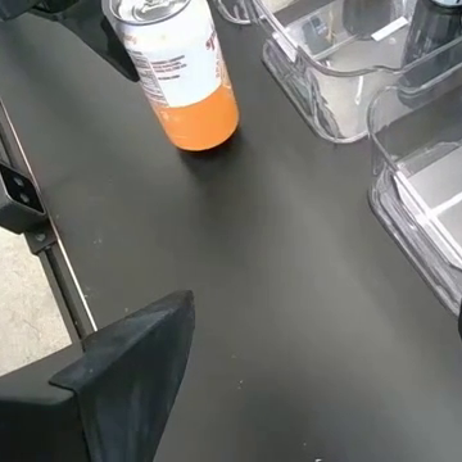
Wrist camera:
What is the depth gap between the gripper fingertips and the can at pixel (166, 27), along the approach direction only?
19.3 centimetres

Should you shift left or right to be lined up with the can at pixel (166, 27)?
left

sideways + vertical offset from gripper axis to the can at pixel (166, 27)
left by 8.9 centimetres and up by 8.6 centimetres

